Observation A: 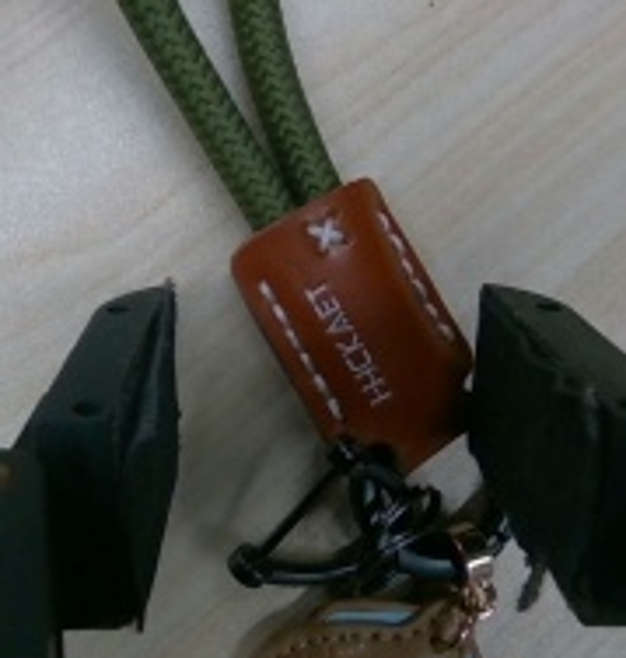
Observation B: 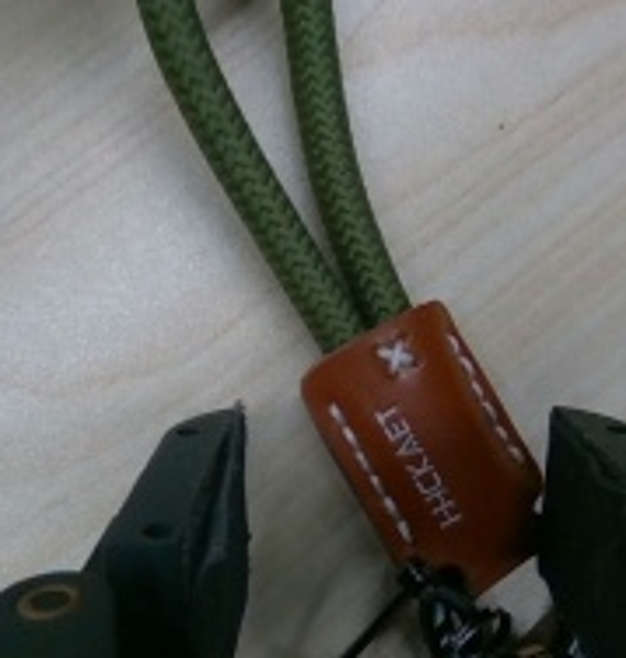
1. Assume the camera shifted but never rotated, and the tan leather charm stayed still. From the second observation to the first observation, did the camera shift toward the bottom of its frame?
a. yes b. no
a
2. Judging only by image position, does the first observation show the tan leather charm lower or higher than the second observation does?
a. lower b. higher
b
